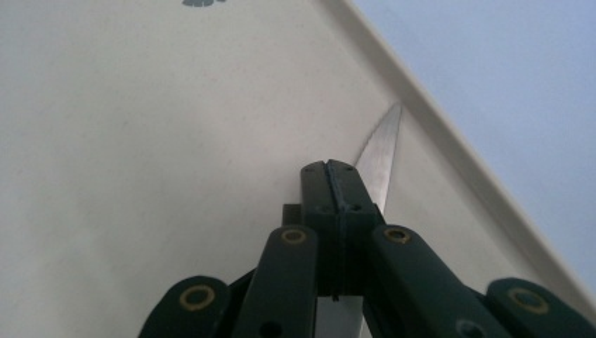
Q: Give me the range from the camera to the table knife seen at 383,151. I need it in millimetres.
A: roughly 118 millimetres
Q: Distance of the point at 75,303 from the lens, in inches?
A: roughly 4.2 inches
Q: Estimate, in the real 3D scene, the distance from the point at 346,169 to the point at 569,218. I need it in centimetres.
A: roughly 9.0 centimetres
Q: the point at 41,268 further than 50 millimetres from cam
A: yes
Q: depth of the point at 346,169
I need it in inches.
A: roughly 3.6 inches
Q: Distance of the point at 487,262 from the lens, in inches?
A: roughly 4.2 inches
